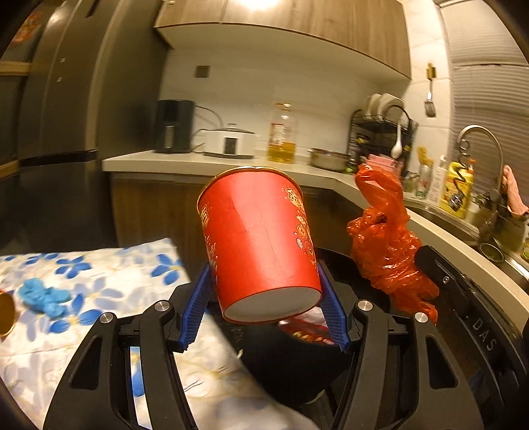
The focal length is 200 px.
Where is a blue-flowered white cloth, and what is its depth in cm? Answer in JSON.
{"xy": [109, 275], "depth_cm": 30.6}
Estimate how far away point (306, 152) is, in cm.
128.9
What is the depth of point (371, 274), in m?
0.150
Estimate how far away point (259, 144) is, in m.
1.237
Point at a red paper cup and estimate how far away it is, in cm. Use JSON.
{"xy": [261, 245], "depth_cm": 9.2}
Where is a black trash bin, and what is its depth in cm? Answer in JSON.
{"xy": [298, 370], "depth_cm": 20.0}
